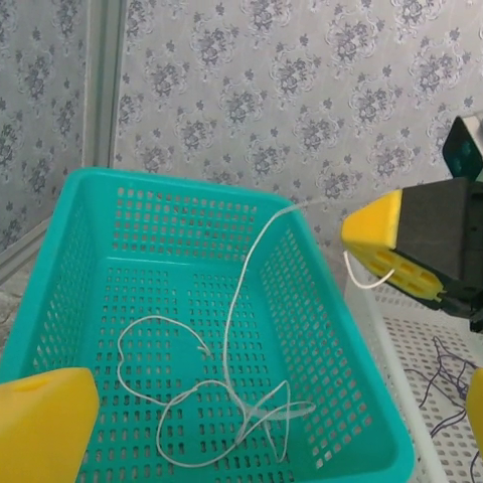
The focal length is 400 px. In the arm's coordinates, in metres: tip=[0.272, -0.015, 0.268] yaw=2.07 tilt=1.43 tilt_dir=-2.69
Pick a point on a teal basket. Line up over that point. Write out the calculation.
Teal basket: pixel (140, 246)
Where the gripper would land: below the picture
Gap right in the picture ≈ -0.104 m
Gap up in the picture ≈ 0.335 m
Picture right, in the arm's axes = (cos(yaw), sin(yaw)) = (cos(2.07), sin(2.07)) = (-0.479, 0.878)
Picture up, in the arm's axes = (-sin(yaw), cos(yaw)) = (-0.878, -0.479)
Move = gap right × picture right + gap up × picture up = -0.104 × (-0.479, 0.878) + 0.335 × (-0.878, -0.479) = (-0.244, -0.252) m
New position = tip + move = (0.272, -0.015) + (-0.244, -0.252) = (0.028, -0.267) m
Distance to move = √((-0.244)² + (-0.252)²) = 0.351 m
Already lined up (within 0.02 m)? 0.351 ≥ 0.02, so no
